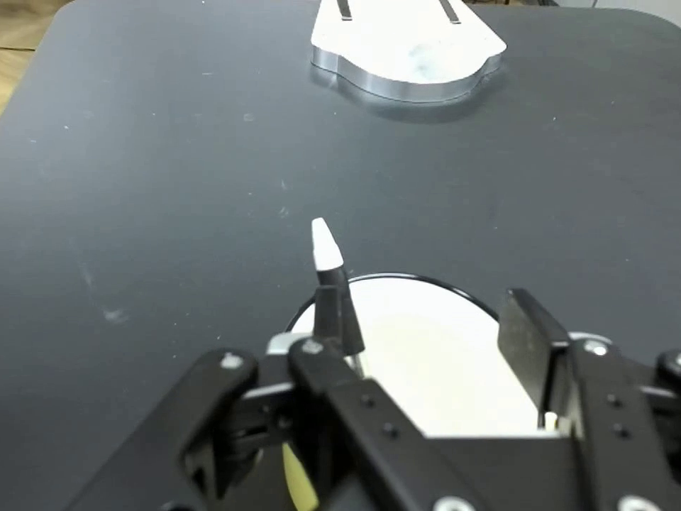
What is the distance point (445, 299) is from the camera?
0.205 metres

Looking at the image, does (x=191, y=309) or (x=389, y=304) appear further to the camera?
(x=191, y=309)

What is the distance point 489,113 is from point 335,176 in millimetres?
166

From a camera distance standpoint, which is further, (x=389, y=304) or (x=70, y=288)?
(x=70, y=288)

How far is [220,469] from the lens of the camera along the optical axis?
0.113 meters

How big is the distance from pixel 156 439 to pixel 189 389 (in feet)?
0.050

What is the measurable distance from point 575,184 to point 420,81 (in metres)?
0.154

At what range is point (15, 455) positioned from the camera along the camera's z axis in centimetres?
23.5

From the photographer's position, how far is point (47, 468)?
233mm

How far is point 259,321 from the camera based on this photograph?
0.295m

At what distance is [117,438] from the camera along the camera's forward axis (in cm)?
24.4

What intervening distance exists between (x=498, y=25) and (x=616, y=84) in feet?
0.471

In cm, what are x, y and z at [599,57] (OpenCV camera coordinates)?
(26.8, -20.6, 54.9)

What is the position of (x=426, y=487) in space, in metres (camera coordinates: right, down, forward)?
(0.012, 0.033, 0.073)

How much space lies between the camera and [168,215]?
347 mm

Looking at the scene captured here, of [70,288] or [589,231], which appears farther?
[589,231]

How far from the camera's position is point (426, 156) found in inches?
16.24

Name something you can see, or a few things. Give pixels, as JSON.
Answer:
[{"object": "pen", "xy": [327, 245]}]
